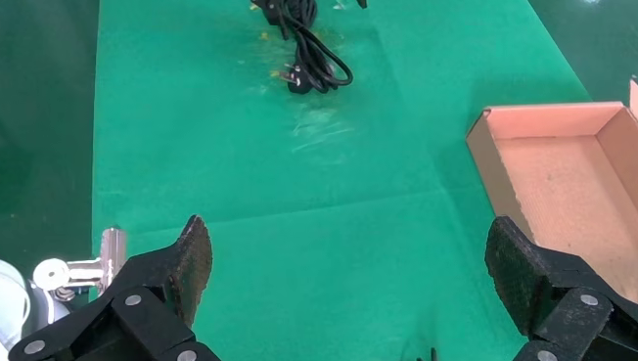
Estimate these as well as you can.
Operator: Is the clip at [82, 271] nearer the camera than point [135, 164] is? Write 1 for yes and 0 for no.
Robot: 1
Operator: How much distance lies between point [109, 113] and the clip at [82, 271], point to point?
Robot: 168 mm
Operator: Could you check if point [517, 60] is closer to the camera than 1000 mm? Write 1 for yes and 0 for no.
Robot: 1
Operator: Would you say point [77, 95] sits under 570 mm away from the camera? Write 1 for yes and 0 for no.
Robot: 0
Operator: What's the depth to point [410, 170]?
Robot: 446 mm
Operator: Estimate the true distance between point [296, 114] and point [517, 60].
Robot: 334 mm
